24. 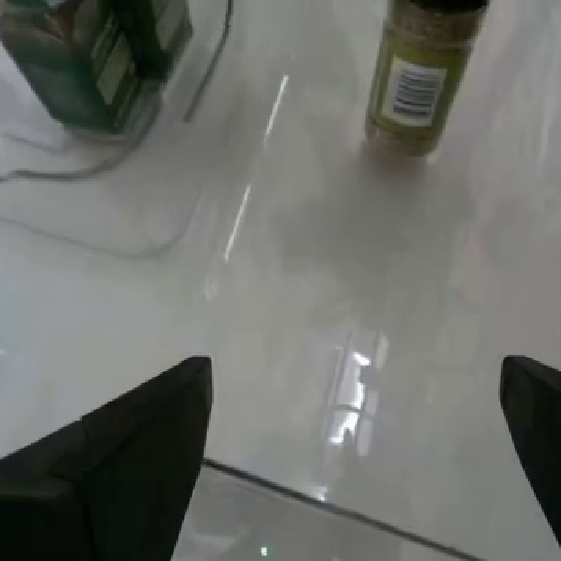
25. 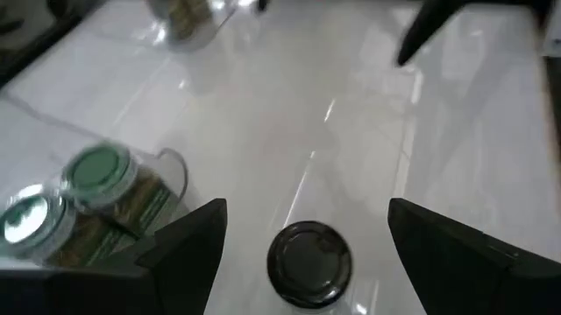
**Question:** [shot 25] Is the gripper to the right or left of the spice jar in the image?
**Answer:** Right

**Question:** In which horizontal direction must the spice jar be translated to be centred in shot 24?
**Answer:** Left

